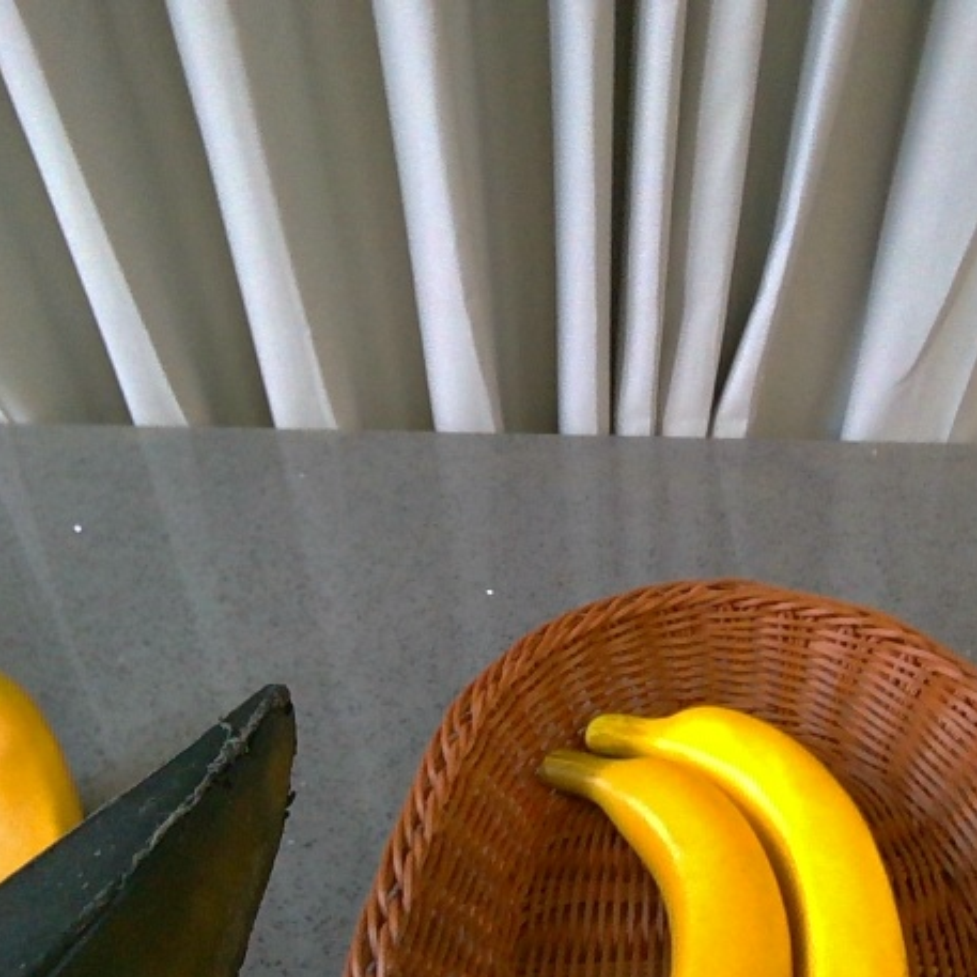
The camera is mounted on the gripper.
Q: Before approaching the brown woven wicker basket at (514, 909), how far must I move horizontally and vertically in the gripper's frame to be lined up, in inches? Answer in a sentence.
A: In the gripper's own frame, pointing the fingers straight at the brown woven wicker basket at (514, 909) calls for a shift of 1.2 in to the left and 8.2 in down.
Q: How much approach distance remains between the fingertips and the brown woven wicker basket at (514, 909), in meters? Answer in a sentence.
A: Along the tool axis, the brown woven wicker basket at (514, 909) sits beyond the tool tip by 0.123 m.
